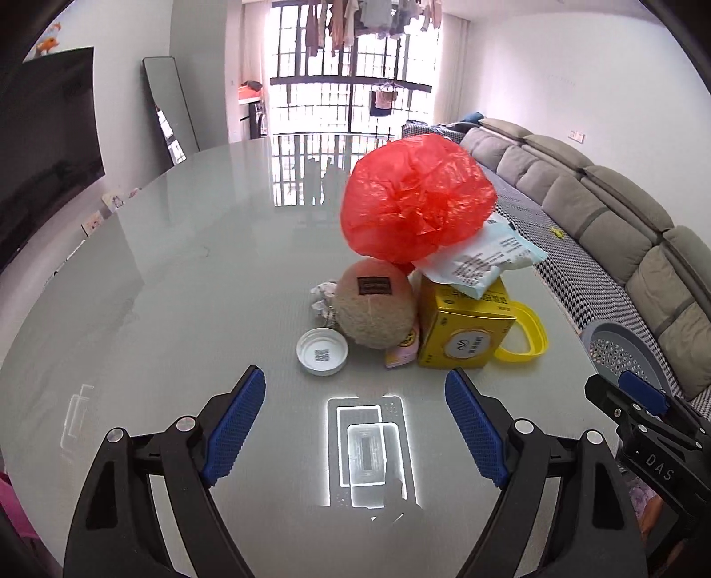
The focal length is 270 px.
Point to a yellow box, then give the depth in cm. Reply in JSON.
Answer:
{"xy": [462, 331], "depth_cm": 19.3}

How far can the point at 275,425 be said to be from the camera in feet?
0.572

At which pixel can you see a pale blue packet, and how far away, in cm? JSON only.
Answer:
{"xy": [485, 258], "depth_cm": 18.8}

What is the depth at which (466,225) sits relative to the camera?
180 mm

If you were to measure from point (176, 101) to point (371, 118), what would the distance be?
2.637 m

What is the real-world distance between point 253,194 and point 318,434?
416mm

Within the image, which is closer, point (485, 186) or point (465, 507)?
point (465, 507)

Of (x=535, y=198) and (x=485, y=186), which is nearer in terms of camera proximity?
(x=485, y=186)

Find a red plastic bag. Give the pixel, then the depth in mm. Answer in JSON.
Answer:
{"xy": [416, 200], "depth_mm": 167}

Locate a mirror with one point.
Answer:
[171,107]

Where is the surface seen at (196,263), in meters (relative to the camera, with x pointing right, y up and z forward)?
(-0.193, 0.040, 0.290)

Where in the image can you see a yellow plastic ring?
[532, 336]

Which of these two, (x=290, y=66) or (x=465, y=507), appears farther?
(x=290, y=66)

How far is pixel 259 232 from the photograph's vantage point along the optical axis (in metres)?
0.345

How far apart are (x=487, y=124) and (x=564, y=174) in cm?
130.9

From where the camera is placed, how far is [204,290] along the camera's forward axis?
25.8 centimetres

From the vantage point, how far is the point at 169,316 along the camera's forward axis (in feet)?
0.742

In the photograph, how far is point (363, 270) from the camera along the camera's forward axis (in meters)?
0.225

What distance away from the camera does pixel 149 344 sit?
0.199 m

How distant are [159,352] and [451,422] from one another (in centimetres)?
25.3

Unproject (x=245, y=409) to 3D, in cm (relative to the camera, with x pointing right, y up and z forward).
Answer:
(-4.0, -4.1, 8.7)

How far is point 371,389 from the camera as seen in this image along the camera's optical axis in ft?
0.664

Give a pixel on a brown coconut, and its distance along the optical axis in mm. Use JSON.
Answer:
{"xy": [376, 307], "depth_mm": 205}
